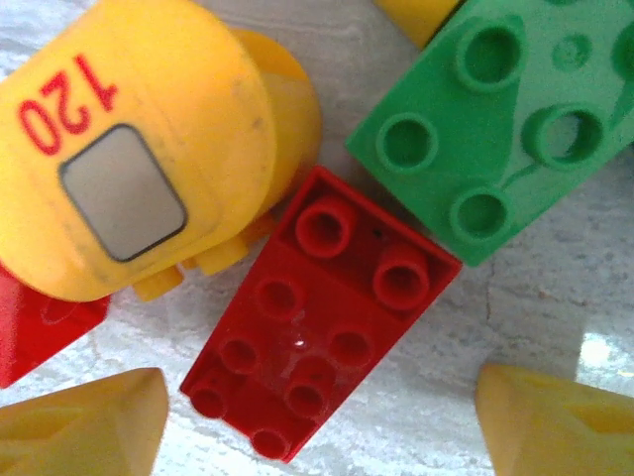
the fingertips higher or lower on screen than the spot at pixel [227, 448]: higher
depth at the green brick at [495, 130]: 5.8 cm
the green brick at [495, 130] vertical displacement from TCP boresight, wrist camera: up 6.2 cm
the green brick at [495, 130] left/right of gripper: right
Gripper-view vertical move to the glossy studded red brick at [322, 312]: up
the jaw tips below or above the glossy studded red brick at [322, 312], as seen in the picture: below
